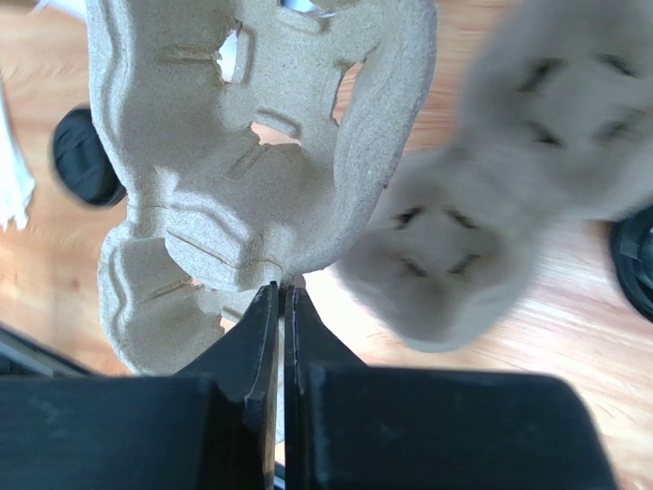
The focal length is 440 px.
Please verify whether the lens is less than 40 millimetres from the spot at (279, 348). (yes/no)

no

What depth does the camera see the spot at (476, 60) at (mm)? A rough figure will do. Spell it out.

two hundred twenty-nine millimetres

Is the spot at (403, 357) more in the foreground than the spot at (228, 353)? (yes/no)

no

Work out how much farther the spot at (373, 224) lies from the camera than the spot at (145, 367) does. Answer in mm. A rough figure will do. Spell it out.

eighty millimetres

